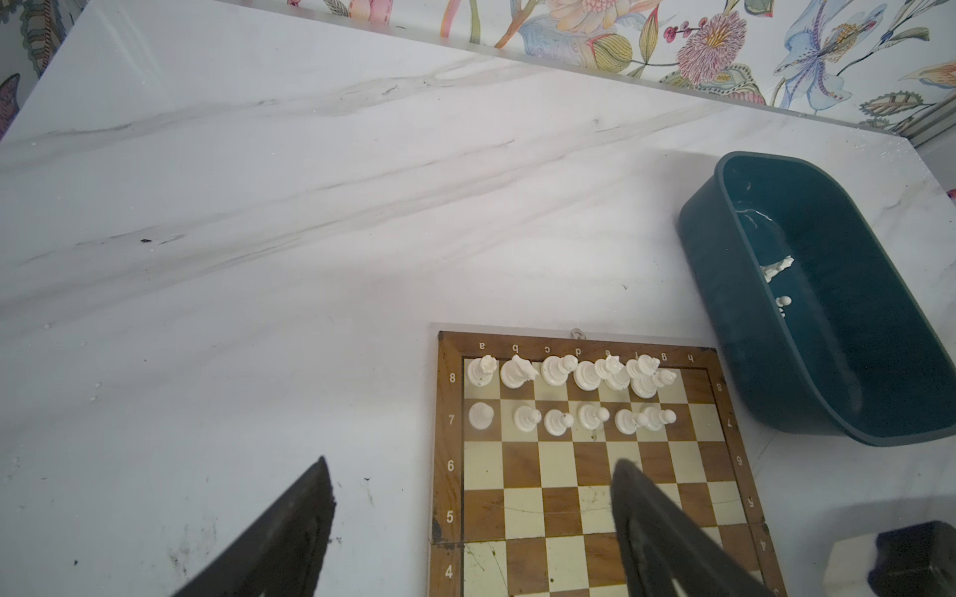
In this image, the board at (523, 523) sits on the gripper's right.
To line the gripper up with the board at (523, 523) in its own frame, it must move 125 mm down.
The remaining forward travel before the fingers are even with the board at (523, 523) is 62 mm.
